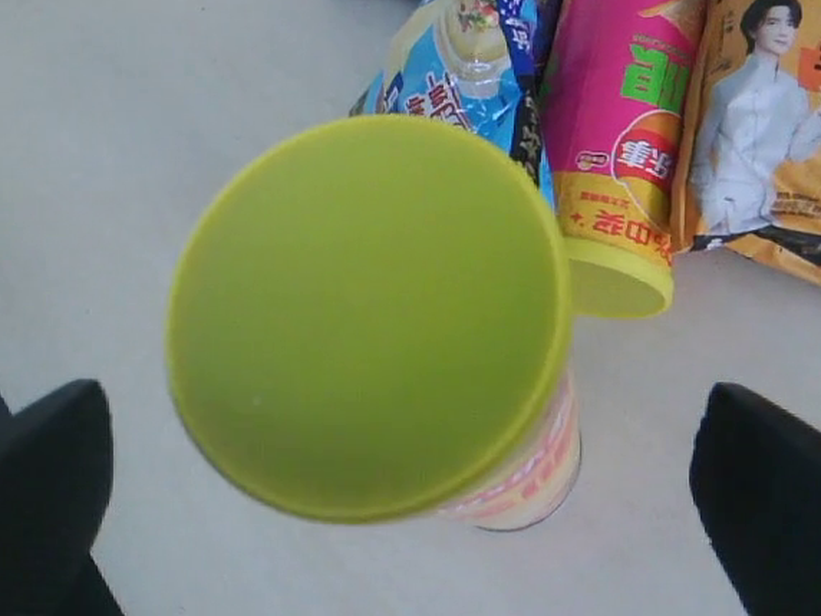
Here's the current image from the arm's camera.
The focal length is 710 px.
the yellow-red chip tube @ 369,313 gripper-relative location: left: 6 mm; up: 21 mm; forward: 1 mm
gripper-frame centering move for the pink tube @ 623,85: right: 90 mm; up: 30 mm
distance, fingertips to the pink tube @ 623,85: 214 mm
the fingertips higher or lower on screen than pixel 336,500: higher
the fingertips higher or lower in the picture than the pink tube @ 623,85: lower
